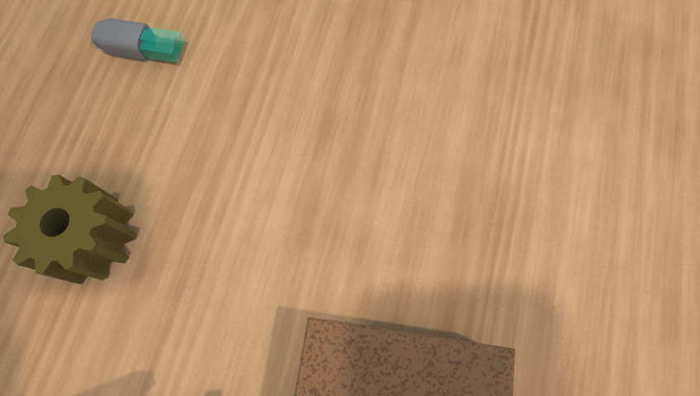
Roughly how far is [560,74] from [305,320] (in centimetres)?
14.7

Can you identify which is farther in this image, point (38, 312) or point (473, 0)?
point (473, 0)

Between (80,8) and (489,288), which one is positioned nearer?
(489,288)

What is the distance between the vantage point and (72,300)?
186 millimetres

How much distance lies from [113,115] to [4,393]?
0.376 feet

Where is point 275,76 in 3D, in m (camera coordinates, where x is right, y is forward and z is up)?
(-0.033, 0.214, 0.054)

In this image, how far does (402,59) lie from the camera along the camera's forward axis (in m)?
0.21

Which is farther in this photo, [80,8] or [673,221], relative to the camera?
[80,8]

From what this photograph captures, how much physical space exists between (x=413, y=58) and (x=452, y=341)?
0.12m

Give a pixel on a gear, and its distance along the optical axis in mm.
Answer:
(82, 234), 169 mm

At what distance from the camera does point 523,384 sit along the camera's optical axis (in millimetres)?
169

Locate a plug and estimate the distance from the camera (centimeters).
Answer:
[137,40], 20.8 centimeters

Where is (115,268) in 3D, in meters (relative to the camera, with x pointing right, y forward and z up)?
(-0.091, 0.189, -0.028)

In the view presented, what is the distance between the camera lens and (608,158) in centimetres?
19.4

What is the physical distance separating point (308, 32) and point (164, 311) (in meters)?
0.13

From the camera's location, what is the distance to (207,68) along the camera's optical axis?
21.7 centimetres

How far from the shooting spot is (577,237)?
0.605ft

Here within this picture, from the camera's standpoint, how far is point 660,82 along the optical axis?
8.01 inches

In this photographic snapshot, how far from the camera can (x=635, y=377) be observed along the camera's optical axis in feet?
0.55
